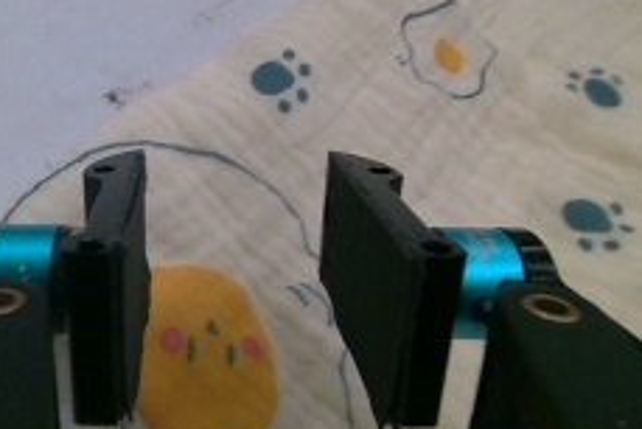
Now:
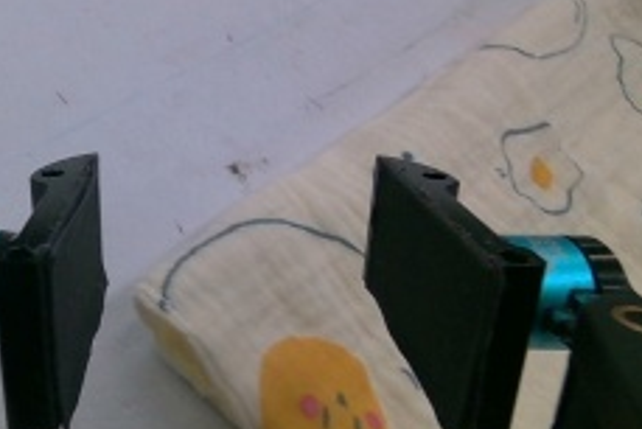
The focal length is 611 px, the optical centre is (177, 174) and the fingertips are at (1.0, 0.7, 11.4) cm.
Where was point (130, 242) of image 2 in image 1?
out of view
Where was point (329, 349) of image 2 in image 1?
[202, 275]
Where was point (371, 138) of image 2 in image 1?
[253, 41]
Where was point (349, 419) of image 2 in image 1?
[220, 347]
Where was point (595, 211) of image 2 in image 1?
[512, 90]
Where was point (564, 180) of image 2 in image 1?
[476, 61]
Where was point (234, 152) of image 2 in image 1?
[112, 80]
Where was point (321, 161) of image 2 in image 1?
[196, 73]
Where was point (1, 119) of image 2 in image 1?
out of view
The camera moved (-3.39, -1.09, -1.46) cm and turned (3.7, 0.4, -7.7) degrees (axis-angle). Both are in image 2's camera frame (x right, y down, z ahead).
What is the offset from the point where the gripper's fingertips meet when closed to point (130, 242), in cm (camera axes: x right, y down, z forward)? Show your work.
Same point in image 1: out of view, so can't triangulate
Depth ≈ 16.1 cm
Right of the camera = (x − centre x) × depth / focal length = (130 − 177) × 16.1 / 611 = -1.2 cm
Down from the camera = (y − centre y) × depth / focal length = (242 − 174) × 16.1 / 611 = 1.8 cm
From the fingertips = (right, down, depth) − fingertips = (-1.2, 1.8, 16.1) − (1.0, 0.7, 11.4) = (-2.2, 1.1, 4.7) cm
If I closed now, would that point be between the fingertips? no
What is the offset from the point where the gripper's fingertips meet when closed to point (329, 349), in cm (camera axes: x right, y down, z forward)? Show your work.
Same point in image 1: (202, 275)
Lens distortion: small
Without the rotation = (202, 275) rotated by (-3.7, -0.4, 7.7) degrees = (181, 318)
Parallax in x = 181 − 329 = -148 px
Pixels from centre = 181 − 177 = 4 px
Depth = (focal length × move right − pixels from centre × move ahead) / parallax = (611 × (-3.39) − 4 × (-1.46)) / (-148) = (-2071.29 − (-5.84)) / (-148) = -2065.45 / (-148) = 14.0 cm
Right of the camera = (x − centre x) × depth / focal length = (329 − 177) × 14.0 / 611 = 3.5 cm
Down from the camera = (y − centre y) × depth / focal length = (349 − 174) × 14.0 / 611 = 4.0 cm
From the fingertips = (right, down, depth) − fingertips = (3.5, 4.0, 14.0) − (1.0, 0.7, 11.4) = (2.5, 3.3, 2.6) cm
If I closed now, would that point be between the fingertips? no
